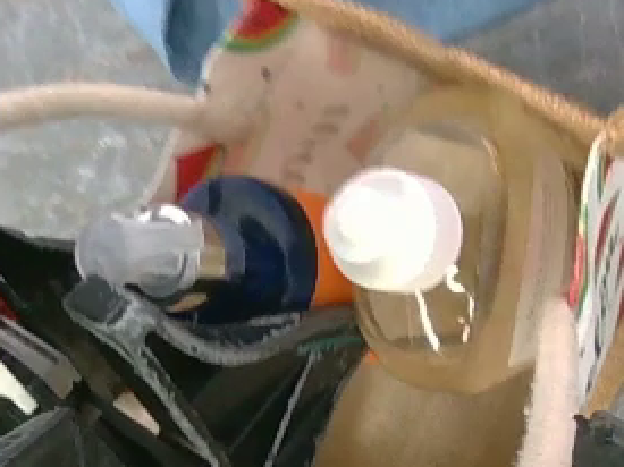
Input: what is distance of the spot at pixel [105, 14] to the camera
Answer in a sentence.
Output: From the lens, the spot at pixel [105, 14] is about 0.531 m away.
Input: what is distance of the spot at pixel [309, 153] to the camera
Answer in a sentence.
Output: From the lens, the spot at pixel [309, 153] is about 0.303 m away.
Input: what is distance of the spot at pixel [593, 87] to the camera
Answer in a sentence.
Output: From the lens, the spot at pixel [593, 87] is about 0.377 m away.
Input: what is distance of the spot at pixel [14, 14] to the camera
Answer in a sentence.
Output: From the lens, the spot at pixel [14, 14] is about 0.574 m away.
Input: what is distance of the spot at pixel [602, 318] to the camera
Answer in a sentence.
Output: From the lens, the spot at pixel [602, 318] is about 0.246 m away.
Input: what is distance of the spot at pixel [604, 257] to the camera
Answer in a sentence.
Output: From the lens, the spot at pixel [604, 257] is about 0.237 m away.
Input: distance between the spot at pixel [189, 366] and the spot at pixel [105, 14]? Answer in a sentence.
Output: distance from the spot at pixel [189, 366] to the spot at pixel [105, 14] is roughly 0.366 m
Input: Compute the depth of the spot at pixel [189, 366] in camera coordinates. Answer in a sentence.
Output: The distance from the camera to the spot at pixel [189, 366] comes out to 0.212 m.
